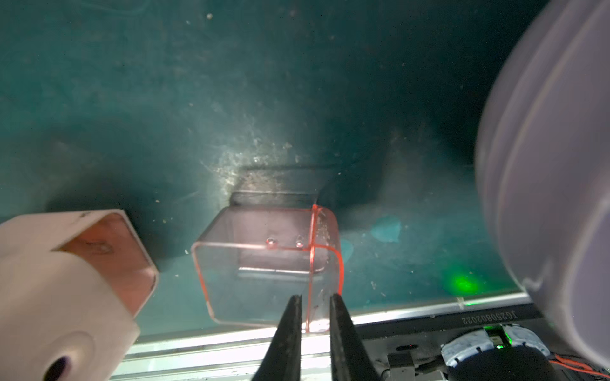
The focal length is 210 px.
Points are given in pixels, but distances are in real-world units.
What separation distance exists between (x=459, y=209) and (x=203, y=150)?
5.17 inches

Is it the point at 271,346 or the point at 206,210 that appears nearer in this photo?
the point at 271,346

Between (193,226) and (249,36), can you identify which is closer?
(249,36)

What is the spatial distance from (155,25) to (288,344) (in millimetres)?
114

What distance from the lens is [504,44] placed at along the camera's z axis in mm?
79

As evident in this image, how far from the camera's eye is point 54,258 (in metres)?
0.080

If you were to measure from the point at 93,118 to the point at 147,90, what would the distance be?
0.031 metres

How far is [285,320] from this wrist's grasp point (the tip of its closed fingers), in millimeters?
20

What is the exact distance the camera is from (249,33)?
0.259 ft

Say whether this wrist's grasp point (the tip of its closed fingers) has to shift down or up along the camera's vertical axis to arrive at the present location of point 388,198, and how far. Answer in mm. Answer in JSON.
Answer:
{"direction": "up", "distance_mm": 46}

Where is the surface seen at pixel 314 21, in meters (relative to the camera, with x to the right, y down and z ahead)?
(0.003, -0.056, 0.077)

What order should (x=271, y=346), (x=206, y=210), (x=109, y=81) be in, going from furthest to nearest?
1. (x=206, y=210)
2. (x=109, y=81)
3. (x=271, y=346)

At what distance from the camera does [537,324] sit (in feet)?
0.479

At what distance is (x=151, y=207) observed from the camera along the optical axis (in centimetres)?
11.5

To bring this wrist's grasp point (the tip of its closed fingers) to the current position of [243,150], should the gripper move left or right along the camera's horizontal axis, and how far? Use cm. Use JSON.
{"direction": "left", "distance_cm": 3.0}

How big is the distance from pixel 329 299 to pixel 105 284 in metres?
0.096

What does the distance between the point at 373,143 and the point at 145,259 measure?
5.65 inches

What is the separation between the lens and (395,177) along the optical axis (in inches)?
4.10

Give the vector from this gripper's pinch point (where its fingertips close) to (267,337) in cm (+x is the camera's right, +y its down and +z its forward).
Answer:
(-3.2, 5.9, 7.3)

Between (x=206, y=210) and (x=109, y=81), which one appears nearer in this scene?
(x=109, y=81)

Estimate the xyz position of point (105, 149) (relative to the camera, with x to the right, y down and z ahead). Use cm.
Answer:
(-9.5, -1.7, 10.1)

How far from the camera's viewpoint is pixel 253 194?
11.0 cm

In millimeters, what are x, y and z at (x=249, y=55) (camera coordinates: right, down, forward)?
(-22, -48, 82)

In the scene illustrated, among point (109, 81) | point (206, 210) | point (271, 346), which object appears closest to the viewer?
point (271, 346)

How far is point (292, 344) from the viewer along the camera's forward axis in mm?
68

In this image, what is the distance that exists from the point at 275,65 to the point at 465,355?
0.202 meters

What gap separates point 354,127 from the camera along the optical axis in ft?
0.307
